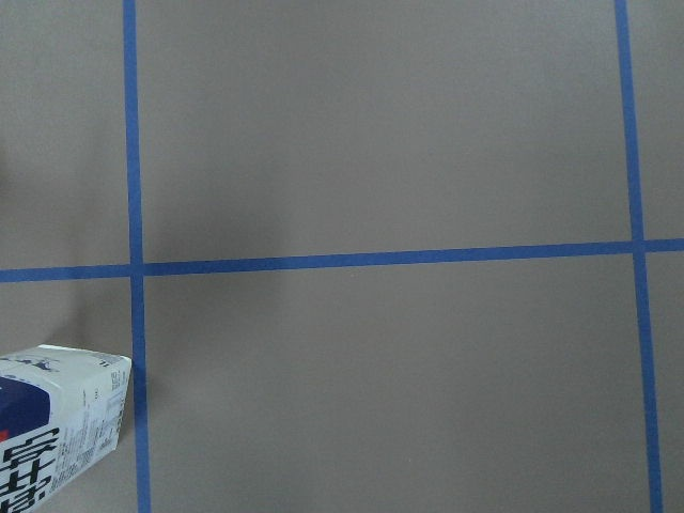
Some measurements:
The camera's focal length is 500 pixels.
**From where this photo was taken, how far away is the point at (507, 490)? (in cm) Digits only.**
39.2

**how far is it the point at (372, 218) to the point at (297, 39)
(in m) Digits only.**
0.157

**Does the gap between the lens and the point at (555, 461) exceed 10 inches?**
yes

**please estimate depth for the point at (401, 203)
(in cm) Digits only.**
39.8

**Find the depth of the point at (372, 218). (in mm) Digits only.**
397

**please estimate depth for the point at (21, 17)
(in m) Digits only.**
0.397

